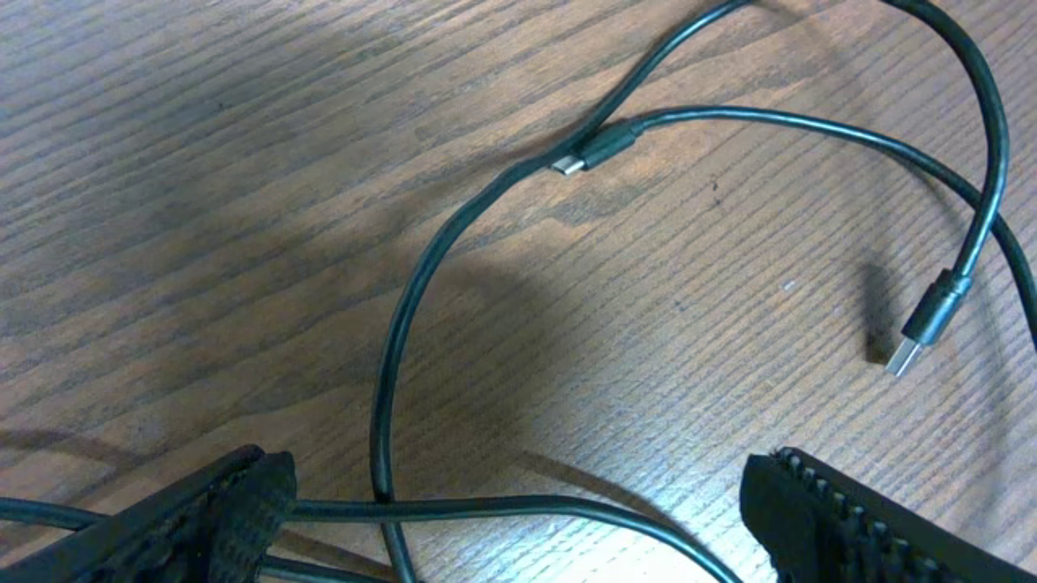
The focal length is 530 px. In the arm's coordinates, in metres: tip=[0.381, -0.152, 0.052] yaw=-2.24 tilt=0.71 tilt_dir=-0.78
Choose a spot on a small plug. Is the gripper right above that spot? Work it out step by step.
Small plug: at (937, 306)
Spot straight below the gripper: (498, 458)
Gap right in the picture ~ 0.131 m
Gap up in the picture ~ 0.045 m
Picture right, in the arm's axes = (cos(yaw), sin(yaw)) = (cos(-2.24), sin(-2.24)) = (-0.620, -0.784)
Picture up, in the arm's axes = (-sin(yaw), cos(yaw)) = (0.784, -0.620)
Move = gap right * picture right + gap up * picture up = 0.131 * (-0.620, -0.784) + 0.045 * (0.784, -0.620) = (-0.046, -0.131) m
Target = tip + move = (0.381, -0.152) + (-0.046, -0.131) = (0.335, -0.283) m
Length of the move = sqrt((-0.046)**2 + (-0.131)**2) = 0.139 m
Lined up (within 0.02 m)? 0.139 >= 0.02, so no
